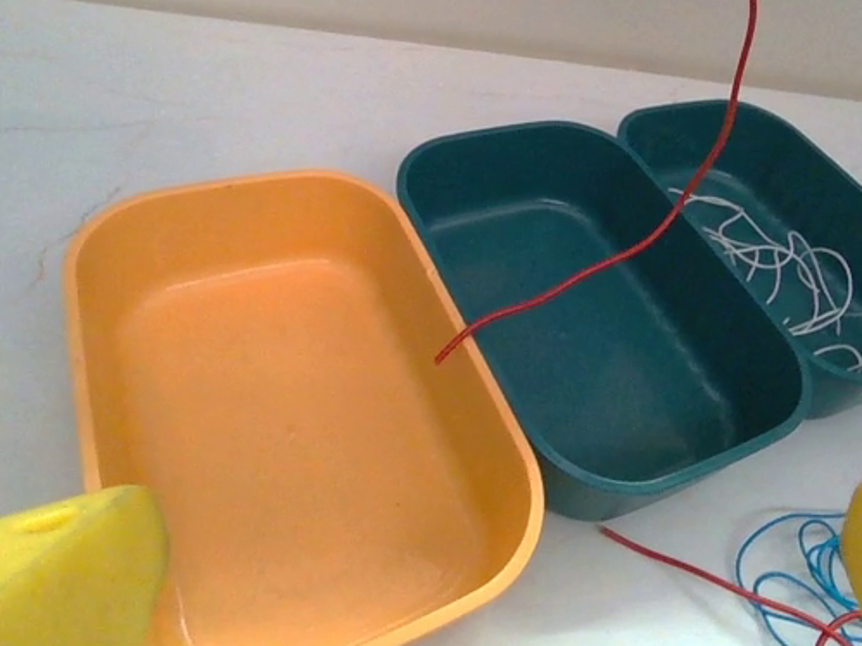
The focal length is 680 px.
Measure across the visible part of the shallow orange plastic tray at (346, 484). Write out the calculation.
Actual size ≈ 16.1 cm
Opposite edges: (85, 477), (485, 368)
Size in the image = sqrt((485 - 85)^2 + (477 - 368)^2) = 415 px
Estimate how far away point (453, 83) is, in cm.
58.0
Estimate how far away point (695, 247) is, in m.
0.404
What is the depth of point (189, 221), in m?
0.356
